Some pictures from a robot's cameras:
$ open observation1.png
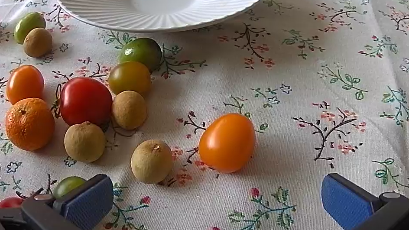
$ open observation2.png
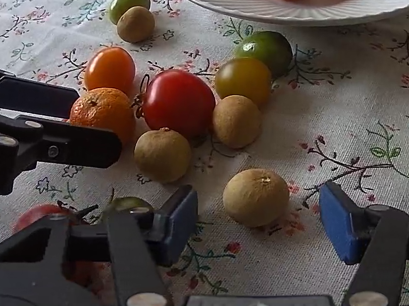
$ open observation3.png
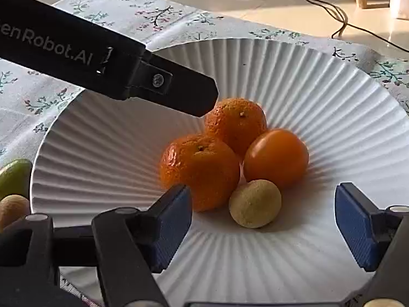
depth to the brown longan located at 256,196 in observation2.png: 14.5 centimetres
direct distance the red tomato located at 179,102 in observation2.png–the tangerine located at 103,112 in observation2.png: 3.9 centimetres
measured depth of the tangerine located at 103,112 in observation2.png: 17.8 centimetres
